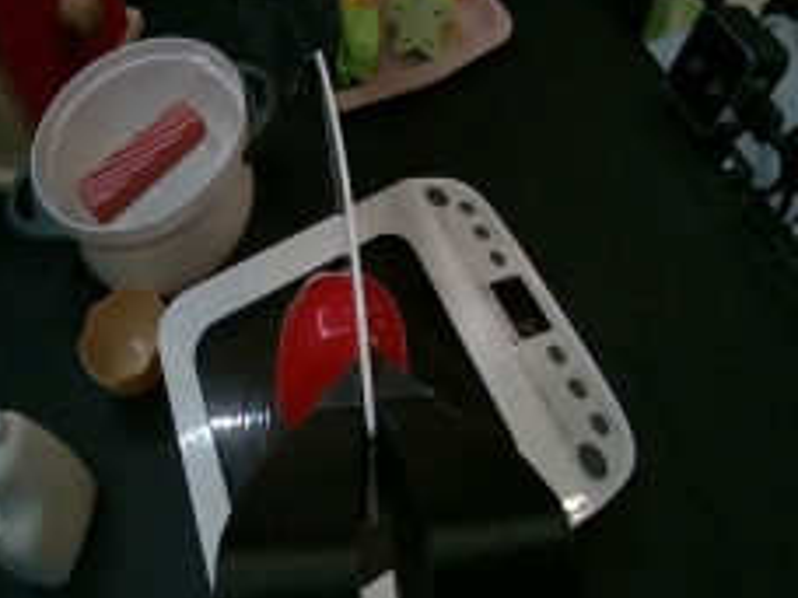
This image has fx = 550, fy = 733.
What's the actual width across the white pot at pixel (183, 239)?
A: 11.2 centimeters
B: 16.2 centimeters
A

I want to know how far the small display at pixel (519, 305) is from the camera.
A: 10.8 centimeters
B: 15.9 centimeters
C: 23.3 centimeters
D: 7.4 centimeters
C

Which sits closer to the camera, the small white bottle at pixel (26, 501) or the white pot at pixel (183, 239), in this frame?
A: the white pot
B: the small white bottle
B

